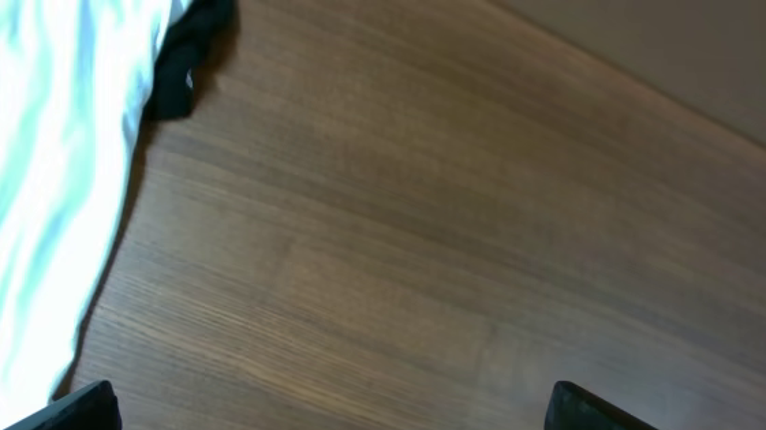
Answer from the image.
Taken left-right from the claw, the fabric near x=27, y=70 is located 18.8 cm to the left.
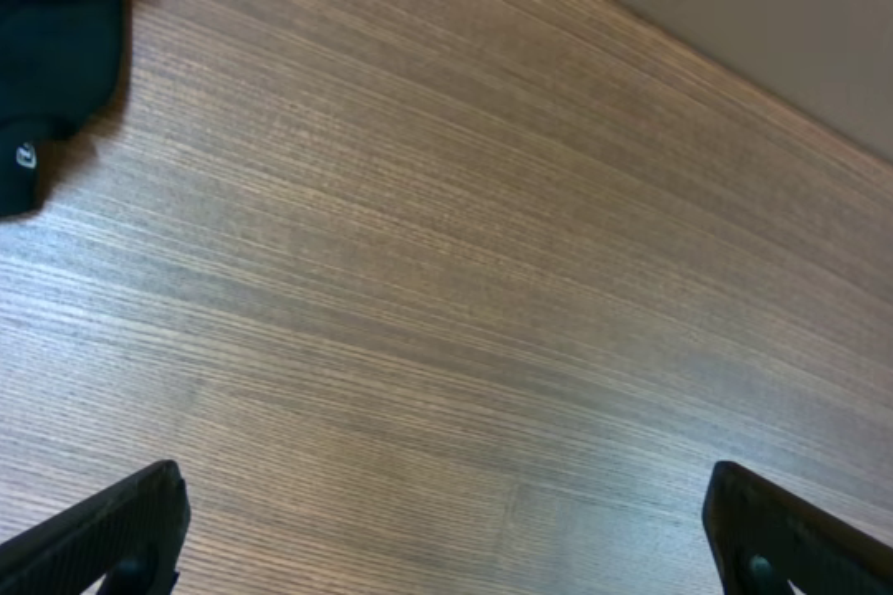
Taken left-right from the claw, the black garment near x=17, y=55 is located 17.7 cm to the left.
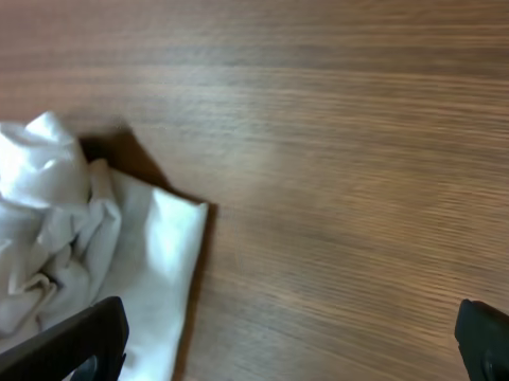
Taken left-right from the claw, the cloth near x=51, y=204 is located 15.6 cm to the left.
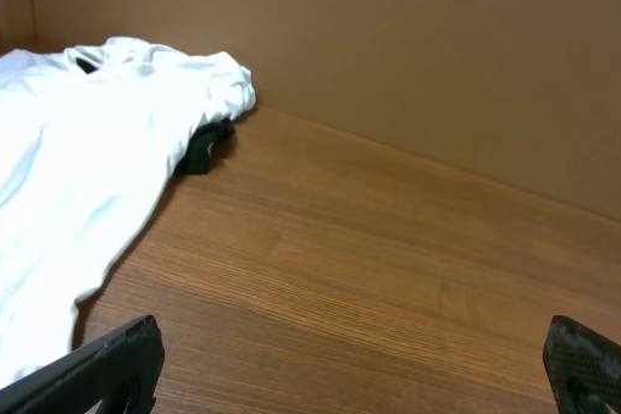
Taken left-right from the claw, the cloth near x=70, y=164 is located 25.1 cm to the left.
